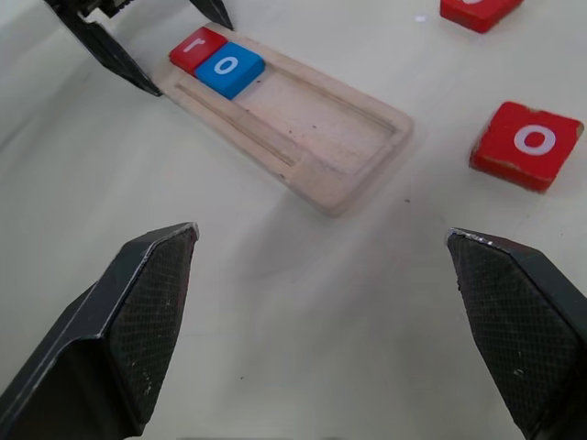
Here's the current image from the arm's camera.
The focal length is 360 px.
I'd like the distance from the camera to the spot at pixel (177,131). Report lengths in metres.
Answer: approx. 0.206 m
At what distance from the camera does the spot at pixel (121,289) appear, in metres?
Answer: approx. 0.064 m
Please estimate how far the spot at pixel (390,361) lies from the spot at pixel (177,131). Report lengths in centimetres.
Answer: approx. 16.3 cm
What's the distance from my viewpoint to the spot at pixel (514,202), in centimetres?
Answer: approx. 13.7 cm
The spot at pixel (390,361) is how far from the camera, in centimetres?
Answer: approx. 11.8 cm
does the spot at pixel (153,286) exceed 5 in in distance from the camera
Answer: no
